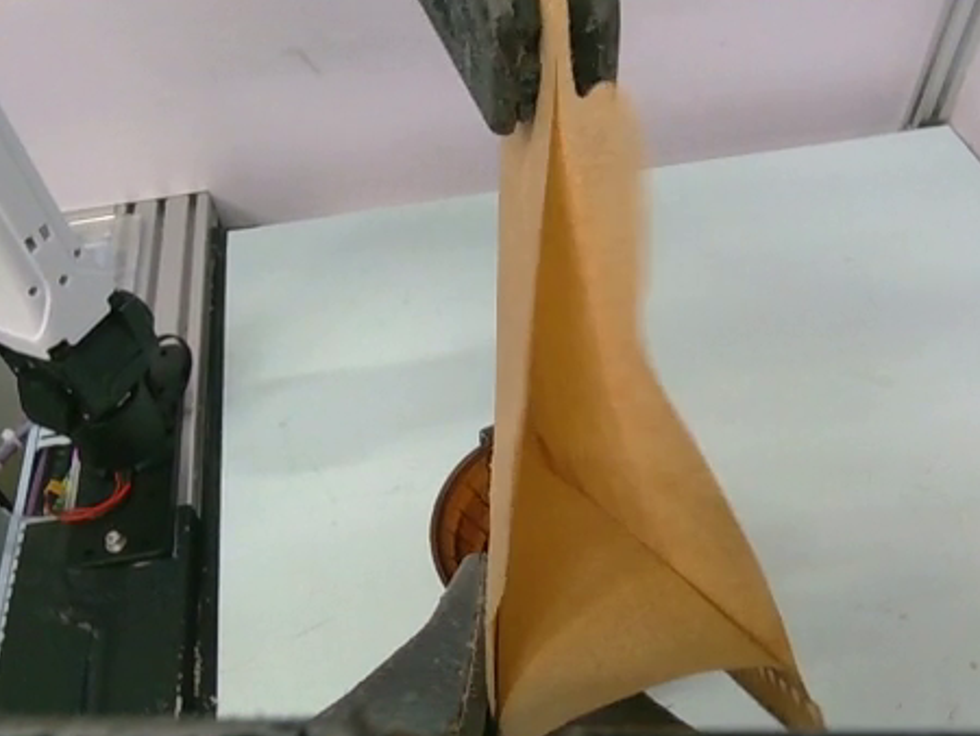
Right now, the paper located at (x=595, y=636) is 59 mm from the gripper tips.
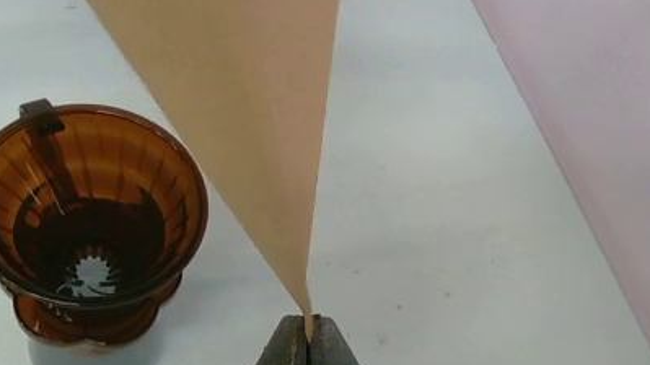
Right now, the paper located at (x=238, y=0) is 75 mm from the gripper tips.
